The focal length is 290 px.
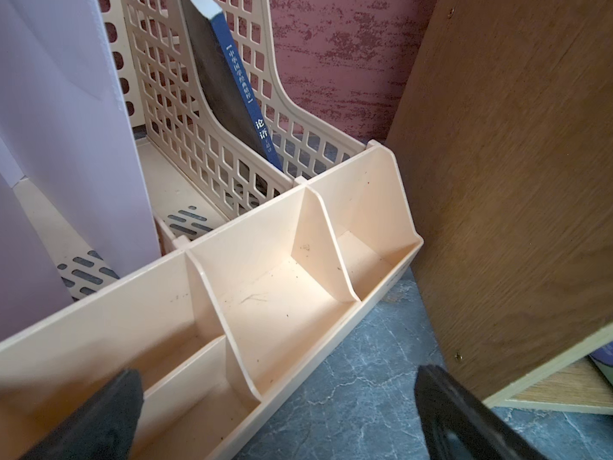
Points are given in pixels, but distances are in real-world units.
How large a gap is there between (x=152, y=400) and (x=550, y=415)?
246 millimetres

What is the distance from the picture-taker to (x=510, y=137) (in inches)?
6.89

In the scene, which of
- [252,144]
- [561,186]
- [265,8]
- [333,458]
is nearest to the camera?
[561,186]

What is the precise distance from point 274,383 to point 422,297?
6.10 inches

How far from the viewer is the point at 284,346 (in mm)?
169

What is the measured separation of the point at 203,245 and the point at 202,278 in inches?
0.65

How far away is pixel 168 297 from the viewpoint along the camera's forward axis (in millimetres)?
130

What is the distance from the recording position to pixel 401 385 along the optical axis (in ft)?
0.66

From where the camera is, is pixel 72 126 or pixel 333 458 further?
pixel 333 458

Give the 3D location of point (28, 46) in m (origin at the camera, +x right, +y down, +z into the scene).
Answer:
(-0.117, -0.072, 0.107)

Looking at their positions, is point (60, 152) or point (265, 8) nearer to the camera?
point (60, 152)

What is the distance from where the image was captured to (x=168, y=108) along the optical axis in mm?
268

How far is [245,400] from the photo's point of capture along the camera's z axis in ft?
0.49

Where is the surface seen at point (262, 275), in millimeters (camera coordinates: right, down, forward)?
(-30, 28, 194)

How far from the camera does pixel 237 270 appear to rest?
0.546ft

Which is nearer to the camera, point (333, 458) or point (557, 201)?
point (557, 201)

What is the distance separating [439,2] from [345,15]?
0.14 m

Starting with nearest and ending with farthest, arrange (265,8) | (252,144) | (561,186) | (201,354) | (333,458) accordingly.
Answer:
(201,354), (561,186), (333,458), (252,144), (265,8)

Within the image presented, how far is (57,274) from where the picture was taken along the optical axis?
19.8cm

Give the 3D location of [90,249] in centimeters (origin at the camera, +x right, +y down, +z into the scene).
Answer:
(-18.0, 1.5, 22.3)

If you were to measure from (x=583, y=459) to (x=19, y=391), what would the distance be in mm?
297

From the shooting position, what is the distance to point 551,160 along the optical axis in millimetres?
151

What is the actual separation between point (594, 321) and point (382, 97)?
0.38 meters
